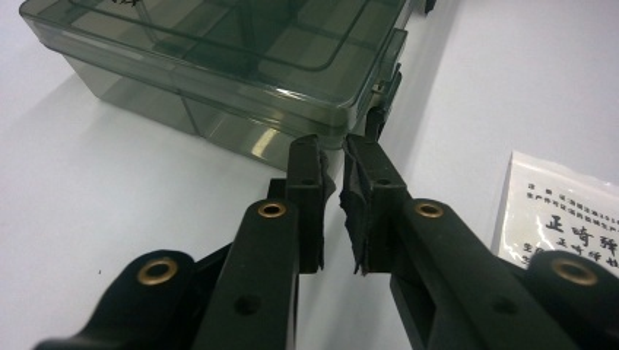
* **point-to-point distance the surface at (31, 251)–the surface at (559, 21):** 12.1 inches
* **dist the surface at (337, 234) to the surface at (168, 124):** 3.7 inches
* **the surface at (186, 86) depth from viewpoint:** 4.3 inches
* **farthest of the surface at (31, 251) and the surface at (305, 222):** the surface at (31, 251)
